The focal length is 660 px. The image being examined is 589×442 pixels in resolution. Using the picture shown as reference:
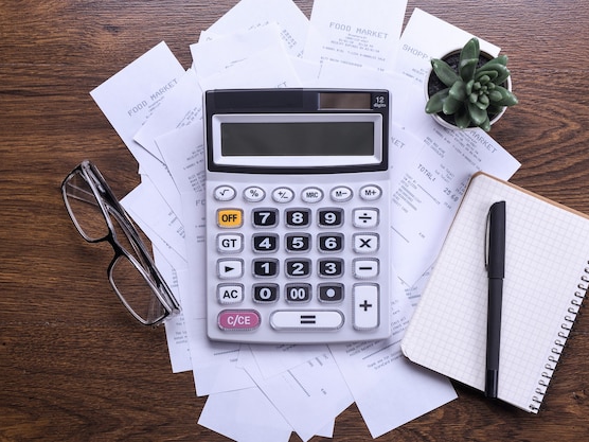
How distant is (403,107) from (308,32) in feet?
0.44

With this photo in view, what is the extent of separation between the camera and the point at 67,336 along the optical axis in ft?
2.41

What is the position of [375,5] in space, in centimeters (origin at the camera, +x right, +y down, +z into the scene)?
(9, -24, 73)

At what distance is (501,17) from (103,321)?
56 centimetres

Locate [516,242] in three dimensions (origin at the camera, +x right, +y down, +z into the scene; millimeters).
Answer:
(244, 23, 720)

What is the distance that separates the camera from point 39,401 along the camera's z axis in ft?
2.41

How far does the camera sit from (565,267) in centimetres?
72

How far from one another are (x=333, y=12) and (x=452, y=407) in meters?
0.46

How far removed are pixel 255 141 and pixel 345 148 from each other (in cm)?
10

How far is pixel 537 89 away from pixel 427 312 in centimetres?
27

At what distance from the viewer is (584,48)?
723 millimetres

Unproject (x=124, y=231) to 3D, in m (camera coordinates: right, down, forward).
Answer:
(-0.19, 0.01, 0.72)

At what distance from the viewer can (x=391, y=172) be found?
72cm

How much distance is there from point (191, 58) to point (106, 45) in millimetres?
95

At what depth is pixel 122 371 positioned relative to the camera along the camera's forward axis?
2.40 feet

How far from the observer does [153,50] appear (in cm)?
72

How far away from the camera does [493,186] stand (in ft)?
2.35

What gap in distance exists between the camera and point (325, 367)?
0.73 meters
